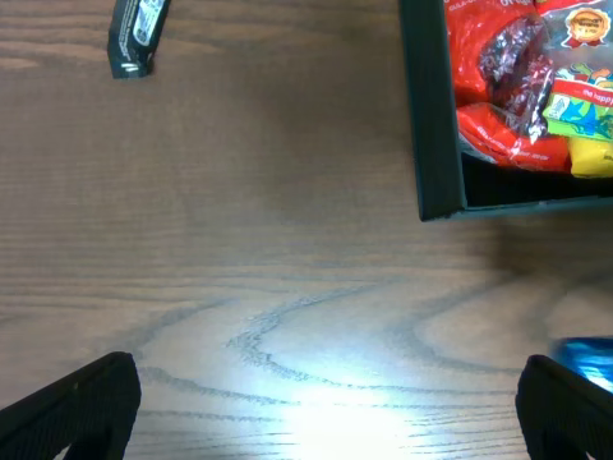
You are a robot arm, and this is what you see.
If the photo is trimmed a little at a time from the bottom, which of the yellow packet at pixel (600, 159) or the Oreo packet at pixel (130, 58) gets cut off first? the yellow packet
To carry something from the yellow packet at pixel (600, 159) over to the Oreo packet at pixel (130, 58), which direction in the camera image does the arm travel, right or left? left
Once the image is turned upside down by a half-turn rotation, is the yellow packet at pixel (600, 159) on the left or right of the Oreo packet at pixel (130, 58)? left
